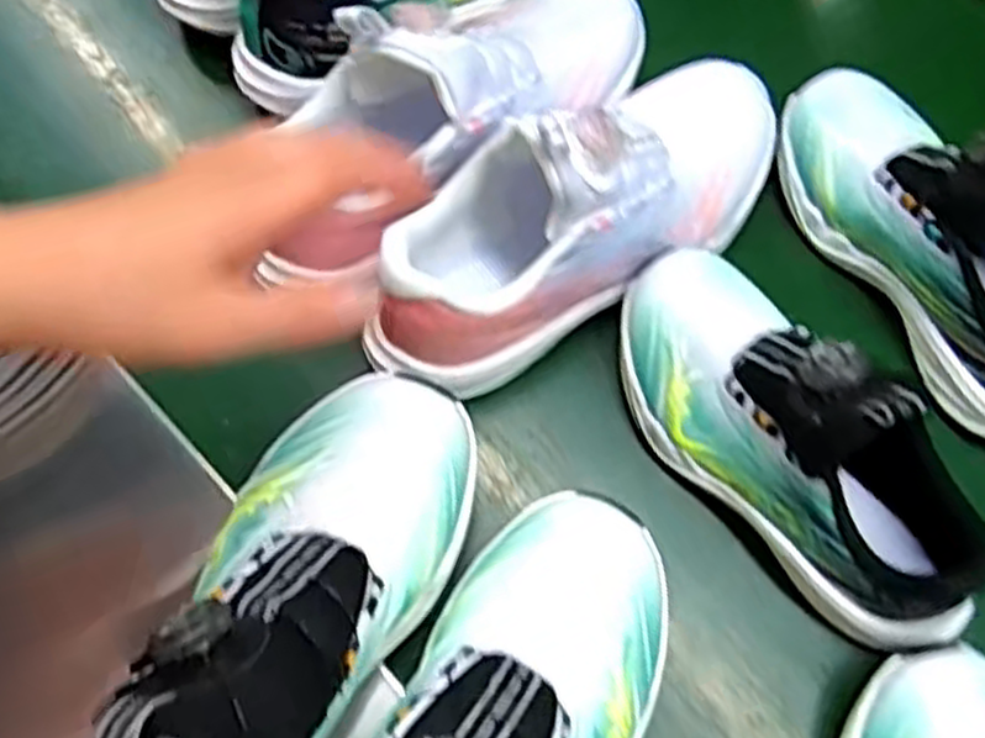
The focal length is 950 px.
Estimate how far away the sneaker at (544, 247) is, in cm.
46.8
